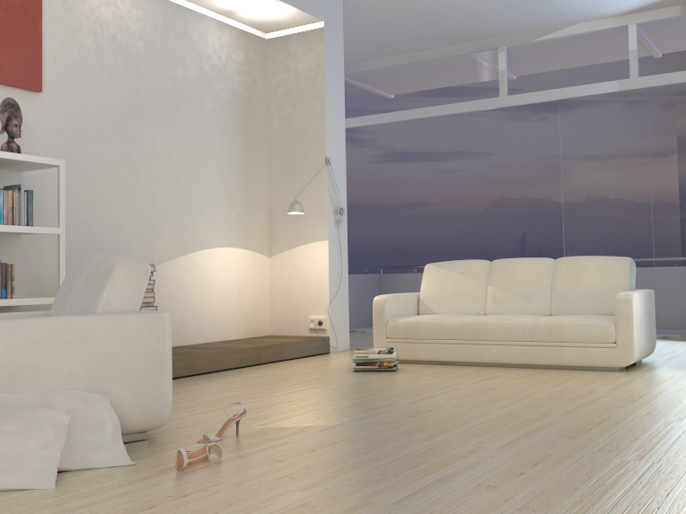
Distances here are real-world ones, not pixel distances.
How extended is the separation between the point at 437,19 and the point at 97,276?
20.2 feet

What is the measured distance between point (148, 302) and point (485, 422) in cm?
313

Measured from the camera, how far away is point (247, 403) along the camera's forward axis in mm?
4680

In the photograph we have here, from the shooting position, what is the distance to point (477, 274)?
273 inches

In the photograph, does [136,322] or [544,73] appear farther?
[544,73]

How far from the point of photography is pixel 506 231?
14.5 metres

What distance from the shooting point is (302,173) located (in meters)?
7.87

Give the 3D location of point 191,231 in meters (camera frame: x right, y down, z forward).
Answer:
(-1.34, -0.22, 7.14)

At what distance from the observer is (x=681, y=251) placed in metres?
8.37

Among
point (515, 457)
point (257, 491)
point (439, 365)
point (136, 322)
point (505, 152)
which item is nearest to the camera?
point (257, 491)

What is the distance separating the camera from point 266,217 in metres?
8.04

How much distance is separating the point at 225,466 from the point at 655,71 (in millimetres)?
14733

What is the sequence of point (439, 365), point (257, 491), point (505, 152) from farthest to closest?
point (505, 152)
point (439, 365)
point (257, 491)

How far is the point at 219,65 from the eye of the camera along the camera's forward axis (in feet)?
24.7

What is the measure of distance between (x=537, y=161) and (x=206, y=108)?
8.78 meters

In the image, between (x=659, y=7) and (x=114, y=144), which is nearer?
(x=114, y=144)

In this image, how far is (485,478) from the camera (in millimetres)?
2785

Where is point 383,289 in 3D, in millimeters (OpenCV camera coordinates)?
(598, 470, 11608)

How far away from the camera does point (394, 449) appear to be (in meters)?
3.30

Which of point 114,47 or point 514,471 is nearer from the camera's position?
point 514,471

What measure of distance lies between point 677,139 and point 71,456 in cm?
732

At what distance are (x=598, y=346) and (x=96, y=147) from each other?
4.10m

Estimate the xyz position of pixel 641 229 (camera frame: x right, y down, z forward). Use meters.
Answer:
(3.28, -0.30, 8.59)
